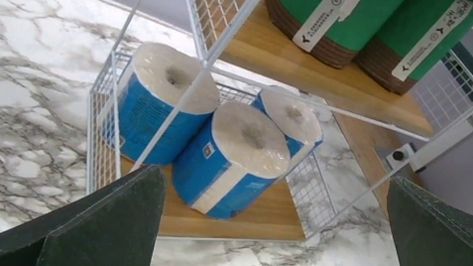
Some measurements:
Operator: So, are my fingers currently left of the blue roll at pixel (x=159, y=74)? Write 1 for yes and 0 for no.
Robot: 0
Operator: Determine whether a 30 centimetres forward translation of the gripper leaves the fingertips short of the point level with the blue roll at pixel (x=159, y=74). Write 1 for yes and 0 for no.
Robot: 0
